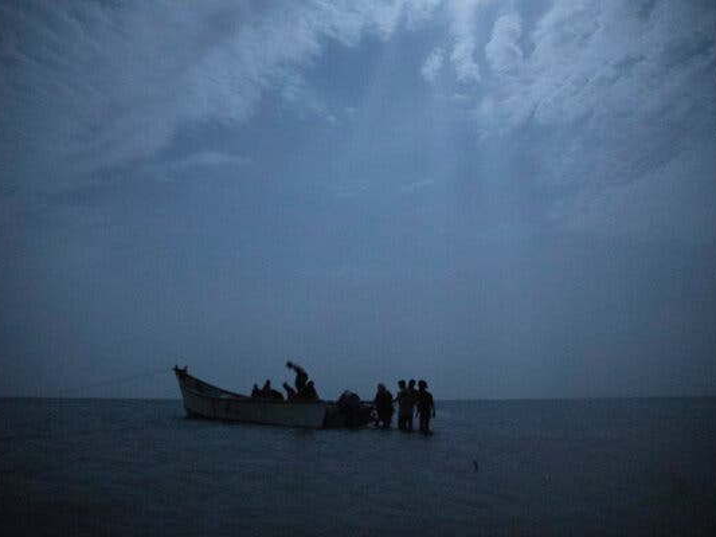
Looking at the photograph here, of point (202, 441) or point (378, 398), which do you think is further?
point (378, 398)

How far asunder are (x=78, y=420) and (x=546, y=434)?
95.8 feet

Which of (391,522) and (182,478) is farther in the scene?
(182,478)

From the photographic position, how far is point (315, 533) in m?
6.21

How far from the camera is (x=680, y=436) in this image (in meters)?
22.5

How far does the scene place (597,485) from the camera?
10.0m

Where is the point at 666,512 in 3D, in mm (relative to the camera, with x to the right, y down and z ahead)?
(4986, 3964, 7902)

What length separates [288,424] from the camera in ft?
77.0

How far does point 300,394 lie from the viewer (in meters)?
23.4

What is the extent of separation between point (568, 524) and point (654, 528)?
1.19 metres

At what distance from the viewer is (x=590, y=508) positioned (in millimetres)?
8016

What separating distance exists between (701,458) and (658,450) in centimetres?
226

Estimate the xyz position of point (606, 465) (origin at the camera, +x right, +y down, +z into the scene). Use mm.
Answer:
(6566, 5247, 12892)

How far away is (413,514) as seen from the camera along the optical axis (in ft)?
24.1

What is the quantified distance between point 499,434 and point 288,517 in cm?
1949

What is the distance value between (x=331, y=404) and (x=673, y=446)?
13914 mm

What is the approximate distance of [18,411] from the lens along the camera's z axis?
159 ft

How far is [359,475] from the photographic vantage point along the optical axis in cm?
1070

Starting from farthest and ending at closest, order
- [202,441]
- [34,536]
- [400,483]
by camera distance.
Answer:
[202,441]
[400,483]
[34,536]

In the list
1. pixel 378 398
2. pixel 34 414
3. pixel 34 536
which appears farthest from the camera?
pixel 34 414

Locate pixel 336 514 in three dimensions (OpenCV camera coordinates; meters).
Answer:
(-0.33, 3.73, 7.19)

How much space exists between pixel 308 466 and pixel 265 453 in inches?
120

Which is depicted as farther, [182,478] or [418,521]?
[182,478]
